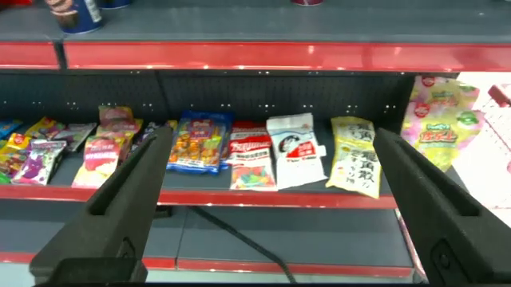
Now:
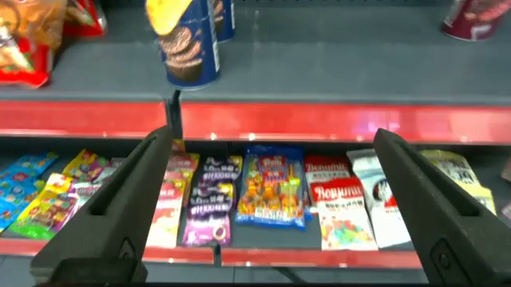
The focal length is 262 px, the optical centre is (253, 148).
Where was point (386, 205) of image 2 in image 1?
[289, 155]
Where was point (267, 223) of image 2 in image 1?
[186, 170]
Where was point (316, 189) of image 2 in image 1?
[232, 144]
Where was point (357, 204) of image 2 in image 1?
[263, 154]
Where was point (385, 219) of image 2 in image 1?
[286, 167]
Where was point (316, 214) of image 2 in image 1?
[230, 163]
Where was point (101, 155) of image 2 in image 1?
[59, 121]
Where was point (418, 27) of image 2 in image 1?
out of view
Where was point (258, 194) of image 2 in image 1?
[183, 148]
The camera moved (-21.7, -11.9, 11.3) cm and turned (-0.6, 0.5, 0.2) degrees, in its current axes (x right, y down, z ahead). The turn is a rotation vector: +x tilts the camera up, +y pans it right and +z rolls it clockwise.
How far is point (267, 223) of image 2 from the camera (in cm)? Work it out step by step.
In image 1: (186, 170)
Lens distortion: small
With the camera's turn undone = (186, 170) rotated by (0.6, -0.5, -0.2) degrees = (184, 168)
Disparity in x = 184 - 267 = -83 px
Pixels from centre = 184 - 253 = -69 px
Depth = (focal length · move right - pixels from centre · move ahead) / disparity = (262 · (-21.7) - (-69) · 11.3) / (-83) = (-5685.4 - (-779.7)) / (-83) = -4905.7 / (-83) = 59.1 cm
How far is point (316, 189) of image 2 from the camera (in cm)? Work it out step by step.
In image 1: (232, 144)
Lens distortion: small
With the camera's turn undone = (232, 144) rotated by (0.6, -0.5, -0.2) degrees = (230, 141)
Disparity in x = 230 - 316 = -86 px
Pixels from centre = 230 - 253 = -23 px
Depth = (focal length · move right - pixels from centre · move ahead) / disparity = (262 · (-21.7) - (-23) · 11.3) / (-86) = (-5685.4 - (-259.9)) / (-86) = -5425.5 / (-86) = 63.1 cm
